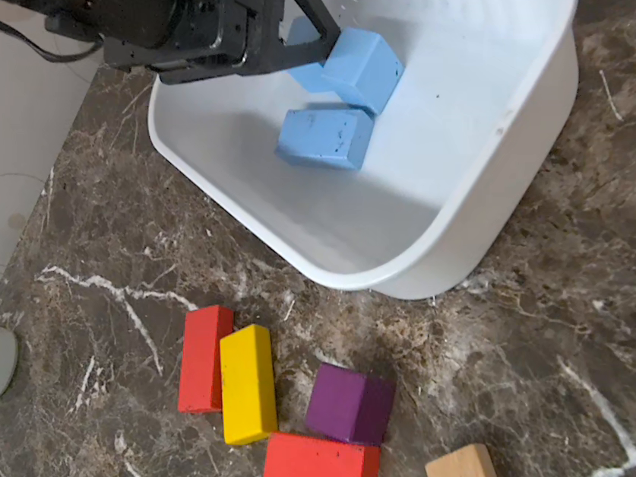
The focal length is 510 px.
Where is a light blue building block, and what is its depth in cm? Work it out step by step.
Pixel: (327, 134)
Edges: (321, 166), (327, 108)
Size in pixels = √((327 - 321)² + (166 - 108)²) = 58 px
Actual size ≈ 3.3 cm
Distance from the camera = focal length · actual size / size in pixels = 510 · 3.3 / 58 = 29.0 cm
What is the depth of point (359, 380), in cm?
23.3
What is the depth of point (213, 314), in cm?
31.9
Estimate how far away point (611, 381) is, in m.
0.204
